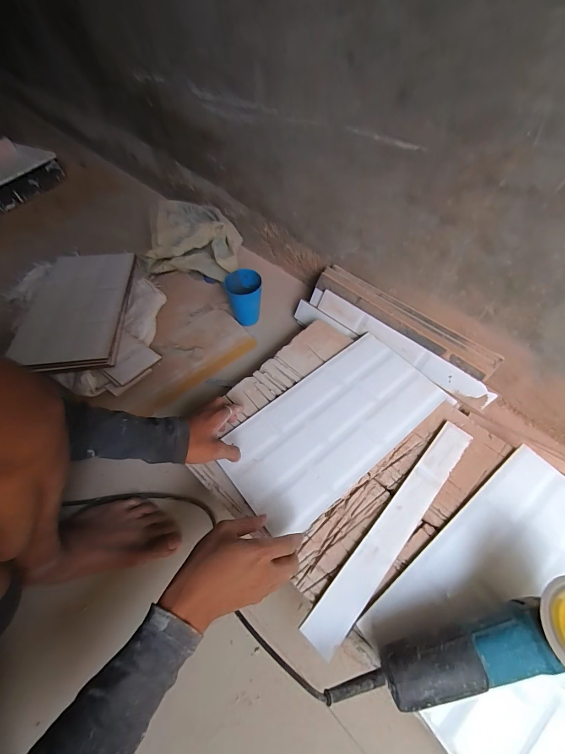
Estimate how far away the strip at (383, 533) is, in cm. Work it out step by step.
Opposite edges: (465, 431), (313, 645)
Actual span ≈ 39.5 cm
Apparent span = √((465 - 313)² + (645 - 431)²) = 262 px
Focal length ≈ 320 px
Distance from the camera = focal length × actual span / apparent span = 320 × 39.5 / 262 = 48.2 cm
